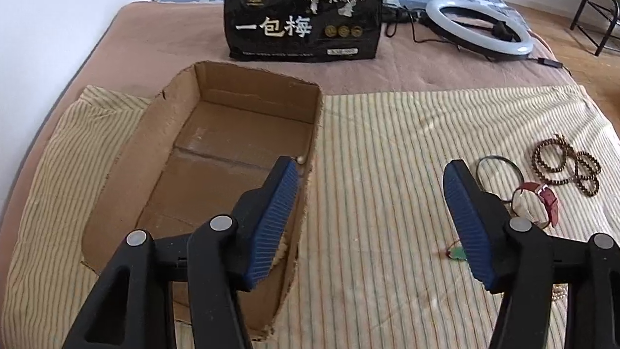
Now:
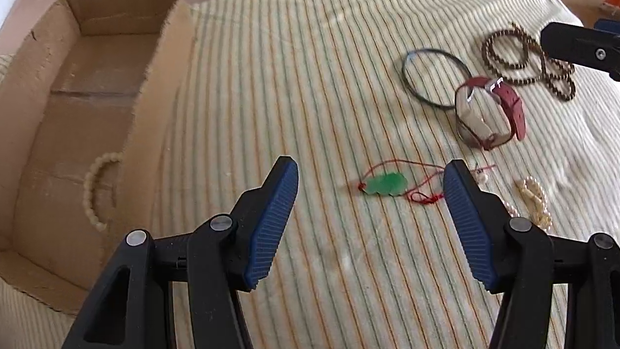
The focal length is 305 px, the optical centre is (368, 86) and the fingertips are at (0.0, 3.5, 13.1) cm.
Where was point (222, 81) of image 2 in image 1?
[346, 169]
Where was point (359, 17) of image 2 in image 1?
[445, 126]
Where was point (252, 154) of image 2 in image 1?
[373, 227]
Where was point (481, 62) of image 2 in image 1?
[531, 167]
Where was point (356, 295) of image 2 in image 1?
[439, 324]
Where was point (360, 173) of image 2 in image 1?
[447, 245]
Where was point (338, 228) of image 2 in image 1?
[431, 280]
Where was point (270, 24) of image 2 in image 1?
[379, 126]
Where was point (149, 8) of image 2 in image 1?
[281, 98]
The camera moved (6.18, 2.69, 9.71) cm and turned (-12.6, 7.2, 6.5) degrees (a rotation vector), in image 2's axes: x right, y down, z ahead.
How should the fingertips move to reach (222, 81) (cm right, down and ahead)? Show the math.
Match in image 1: (346, 169)
Lens distortion: too large to triangulate
Depth by eye ~ 22.9 cm
Right of the camera ~ -11.9 cm
Down from the camera ~ -0.4 cm
From the fingertips = (right, down, depth) - fingertips = (-11.9, -0.4, 22.9) - (0.0, 3.5, 13.1) = (-11.9, -3.9, 9.8) cm
Would the fingertips close on that exact spot? no
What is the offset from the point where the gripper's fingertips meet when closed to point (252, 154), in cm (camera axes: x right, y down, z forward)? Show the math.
Match in image 1: (373, 227)
Lens distortion: too large to triangulate
Depth by eye ~ 19.6 cm
Right of the camera ~ -8.0 cm
Down from the camera ~ 4.7 cm
From the fingertips = (right, down, depth) - fingertips = (-8.0, 4.7, 19.6) - (0.0, 3.5, 13.1) = (-8.0, 1.2, 6.5) cm
Would the fingertips close on that exact spot? no
